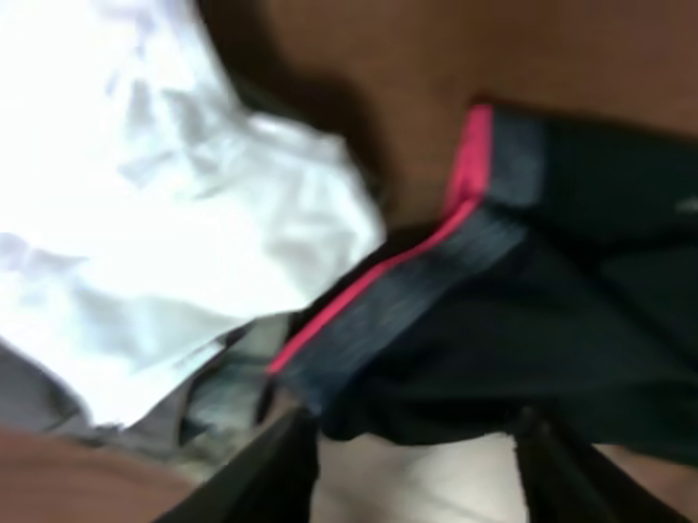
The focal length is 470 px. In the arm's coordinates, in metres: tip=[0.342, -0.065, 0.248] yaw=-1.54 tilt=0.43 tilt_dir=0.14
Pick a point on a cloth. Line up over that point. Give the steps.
Cloth: pixel (636, 289)
Spot straight below the gripper: (431, 302)
Offset right in the image: about 0.147 m
Offset up in the image: about 0.007 m
Image right, in the arm's axes = (cos(yaw), sin(yaw)) = (cos(-1.54), sin(-1.54)) = (0.031, -1.000)
Image up, in the arm's axes = (-sin(yaw), cos(yaw)) = (1.000, 0.031)
Move = offset right * image right + offset up * image up = 0.147 * (0.031, -1.000) + 0.007 * (1.000, 0.031) = (0.012, -0.147) m
Target = tip + move = (0.342, -0.065) + (0.012, -0.147) = (0.354, -0.212) m
Distance to move = sqrt(0.012^2 + (-0.147)^2) = 0.147 m
Lined up before the move (within 0.02 m)? 0.147 >= 0.02, so no
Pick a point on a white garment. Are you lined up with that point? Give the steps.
White garment: pixel (163, 215)
Spot straight below the gripper: (431, 302)
Offset right in the image: about -0.141 m
Offset up in the image: about 0.051 m
Image right, in the arm's axes = (cos(yaw), sin(yaw)) = (cos(-1.54), sin(-1.54)) = (0.031, -1.000)
Image up, in the arm's axes = (-sin(yaw), cos(yaw)) = (1.000, 0.031)
Move = offset right * image right + offset up * image up = -0.141 * (0.031, -1.000) + 0.051 * (1.000, 0.031) = (0.047, 0.143) m
Target = tip + move = (0.342, -0.065) + (0.047, 0.143) = (0.389, 0.078) m
Distance to move = sqrt(0.047^2 + 0.143^2) = 0.151 m
Lined up (within 0.02 m)? 0.151 >= 0.02, so no
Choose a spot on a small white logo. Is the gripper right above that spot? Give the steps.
Small white logo: pixel (694, 205)
Spot straight below the gripper: (431, 302)
Offset right in the image: about 0.187 m
Offset up in the image: about 0.069 m
Image right, in the arm's axes = (cos(yaw), sin(yaw)) = (cos(-1.54), sin(-1.54)) = (0.031, -1.000)
Image up, in the arm's axes = (-sin(yaw), cos(yaw)) = (1.000, 0.031)
Move = offset right * image right + offset up * image up = 0.187 * (0.031, -1.000) + 0.069 * (1.000, 0.031) = (0.075, -0.185) m
Target = tip + move = (0.342, -0.065) + (0.075, -0.185) = (0.417, -0.250) m
Distance to move = sqrt(0.075^2 + (-0.185)^2) = 0.200 m
Lined up (within 0.02 m)? 0.200 >= 0.02, so no
